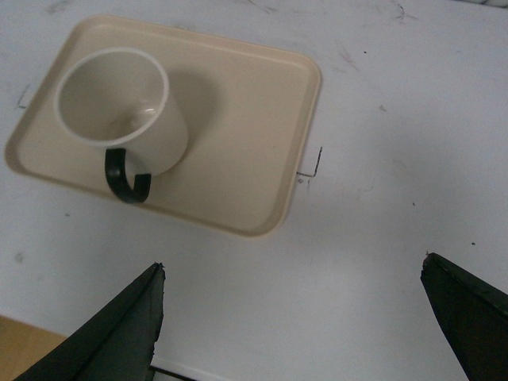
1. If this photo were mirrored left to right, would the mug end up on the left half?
no
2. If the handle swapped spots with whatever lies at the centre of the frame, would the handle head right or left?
right
